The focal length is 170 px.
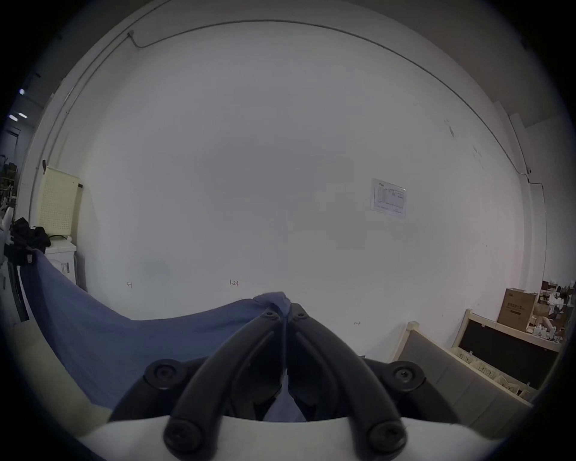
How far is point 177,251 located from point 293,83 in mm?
1079

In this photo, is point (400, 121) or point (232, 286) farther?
point (400, 121)

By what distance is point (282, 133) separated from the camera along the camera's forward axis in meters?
0.72

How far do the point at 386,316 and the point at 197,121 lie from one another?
1.42 metres

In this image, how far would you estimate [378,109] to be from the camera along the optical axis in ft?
2.46

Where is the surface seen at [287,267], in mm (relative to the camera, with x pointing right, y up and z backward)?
(-4, -155, -704)

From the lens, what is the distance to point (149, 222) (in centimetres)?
67.5

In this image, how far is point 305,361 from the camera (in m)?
0.07

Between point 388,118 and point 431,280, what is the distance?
97.9cm

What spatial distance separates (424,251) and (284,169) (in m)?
0.85

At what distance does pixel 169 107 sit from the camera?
0.69m

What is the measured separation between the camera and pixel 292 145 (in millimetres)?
722

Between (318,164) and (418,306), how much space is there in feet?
3.13

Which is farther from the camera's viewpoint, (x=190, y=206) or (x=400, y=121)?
(x=400, y=121)

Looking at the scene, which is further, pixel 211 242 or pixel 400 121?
pixel 400 121

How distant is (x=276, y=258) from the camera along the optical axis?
702 millimetres

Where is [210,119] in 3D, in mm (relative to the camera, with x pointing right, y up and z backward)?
(-406, 580, -703)

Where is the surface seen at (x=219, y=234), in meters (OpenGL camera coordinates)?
(-0.295, -0.016, -0.693)

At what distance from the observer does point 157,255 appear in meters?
0.67

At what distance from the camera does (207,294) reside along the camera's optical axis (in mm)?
677

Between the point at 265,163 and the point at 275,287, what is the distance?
542mm
